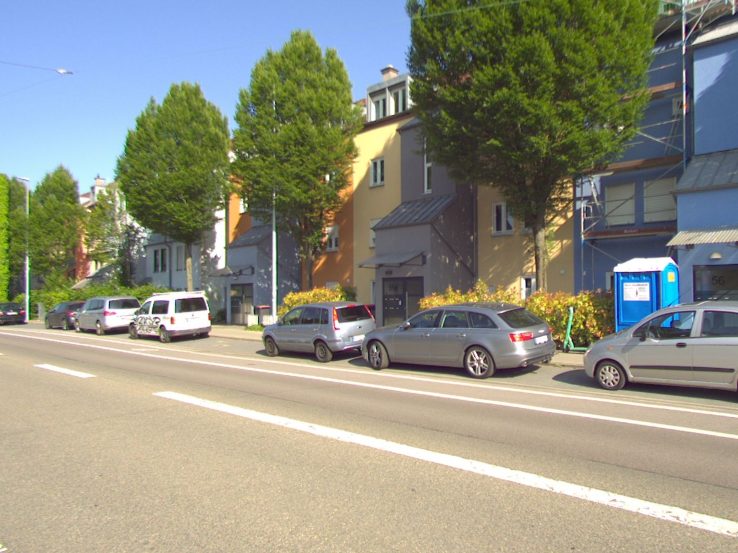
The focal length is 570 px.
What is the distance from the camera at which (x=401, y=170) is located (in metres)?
23.1

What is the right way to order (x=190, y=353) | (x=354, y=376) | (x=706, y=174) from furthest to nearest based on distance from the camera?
1. (x=190, y=353)
2. (x=706, y=174)
3. (x=354, y=376)

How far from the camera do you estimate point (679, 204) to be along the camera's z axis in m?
13.8

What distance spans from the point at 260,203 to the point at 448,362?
537 inches

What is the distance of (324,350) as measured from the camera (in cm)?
1516

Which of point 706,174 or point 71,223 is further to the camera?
point 71,223

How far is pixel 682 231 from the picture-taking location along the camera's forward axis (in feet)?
50.6

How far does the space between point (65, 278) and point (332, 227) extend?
3164 cm

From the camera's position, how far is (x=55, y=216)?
144 feet

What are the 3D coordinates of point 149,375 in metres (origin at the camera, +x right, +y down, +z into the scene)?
(-4.34, 1.93, 11.81)

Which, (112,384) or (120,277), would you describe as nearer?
(112,384)

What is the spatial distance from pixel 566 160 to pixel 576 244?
490cm

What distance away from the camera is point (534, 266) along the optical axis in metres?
19.7

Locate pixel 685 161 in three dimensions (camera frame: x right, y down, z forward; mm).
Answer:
(8752, -3096, 15085)

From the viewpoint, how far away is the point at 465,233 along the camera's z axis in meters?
21.4

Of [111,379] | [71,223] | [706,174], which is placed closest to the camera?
[111,379]

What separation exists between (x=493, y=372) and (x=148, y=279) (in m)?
35.5

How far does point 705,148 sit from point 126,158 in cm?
2790

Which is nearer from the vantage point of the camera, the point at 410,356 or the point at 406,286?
the point at 410,356

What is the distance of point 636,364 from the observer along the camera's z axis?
367 inches

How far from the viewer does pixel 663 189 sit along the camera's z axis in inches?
648

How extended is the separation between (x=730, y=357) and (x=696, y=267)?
234 inches

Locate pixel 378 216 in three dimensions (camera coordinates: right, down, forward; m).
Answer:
(0.46, -2.64, 25.62)
